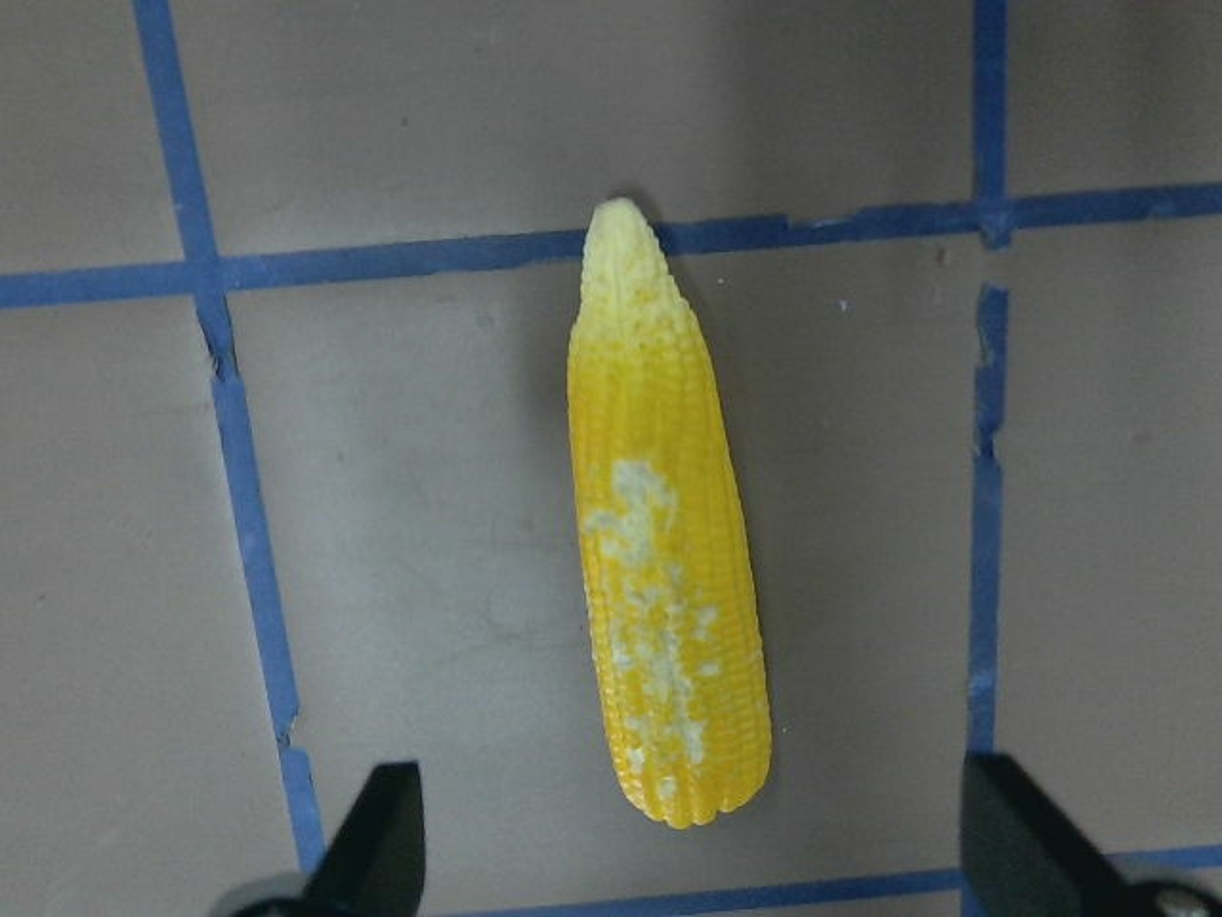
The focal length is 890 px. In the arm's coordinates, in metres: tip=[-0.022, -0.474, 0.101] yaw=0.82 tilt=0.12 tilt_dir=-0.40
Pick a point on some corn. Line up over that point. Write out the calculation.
Corn: pixel (659, 514)
Where the gripper would land: (650, 598)
Error right in the picture: about 0.003 m
Error up in the picture: about 0.023 m
Picture right, in the arm's axes = (cos(yaw), sin(yaw)) = (cos(0.82), sin(0.82)) = (0.682, 0.731)
Picture up, in the arm's axes = (-sin(yaw), cos(yaw)) = (-0.731, 0.682)
Move = error right * picture right + error up * picture up = 0.003 * (0.682, 0.731) + 0.023 * (-0.731, 0.682) = (-0.015, 0.018) m
Goal = tip + move = (-0.022, -0.474) + (-0.015, 0.018) = (-0.037, -0.456) m
Length of the move = sqrt((-0.015)^2 + 0.018^2) = 0.023 m
Lined up already (within 0.02 m)? 0.023 >= 0.02, so no
